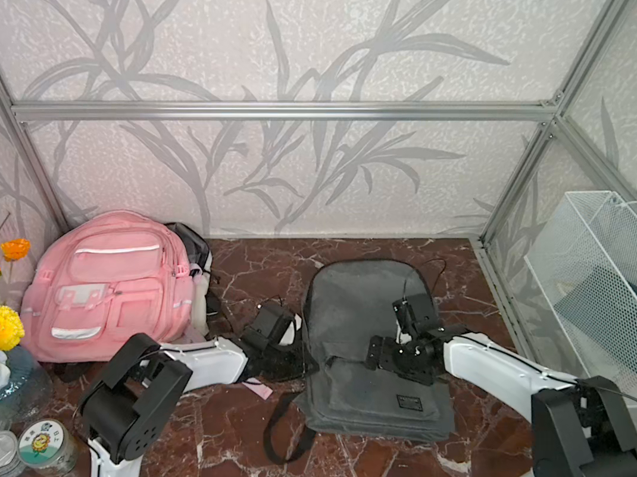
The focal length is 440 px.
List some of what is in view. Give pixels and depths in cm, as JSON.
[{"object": "yellow artificial flower", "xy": [1, 325], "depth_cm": 68.3}, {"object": "teal glass vase", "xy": [27, 391], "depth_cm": 95.2}, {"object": "green labelled tin can", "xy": [47, 446], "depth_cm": 78.2}, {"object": "small orange artificial flower", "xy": [16, 248], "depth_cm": 75.1}]
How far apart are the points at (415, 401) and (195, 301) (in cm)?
53.0
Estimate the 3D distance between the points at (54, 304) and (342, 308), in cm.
66.7
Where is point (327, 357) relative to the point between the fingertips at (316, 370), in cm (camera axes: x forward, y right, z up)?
1.6, 2.5, 2.4
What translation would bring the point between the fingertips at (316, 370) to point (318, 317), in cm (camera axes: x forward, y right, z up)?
8.3, 1.6, 10.5
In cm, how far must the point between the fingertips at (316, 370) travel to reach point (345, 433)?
13.7
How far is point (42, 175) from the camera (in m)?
1.087
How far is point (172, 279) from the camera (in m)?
1.049
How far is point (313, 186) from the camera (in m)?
1.150
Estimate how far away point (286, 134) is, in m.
1.033
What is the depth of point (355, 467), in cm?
84.4
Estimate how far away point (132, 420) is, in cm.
50.6
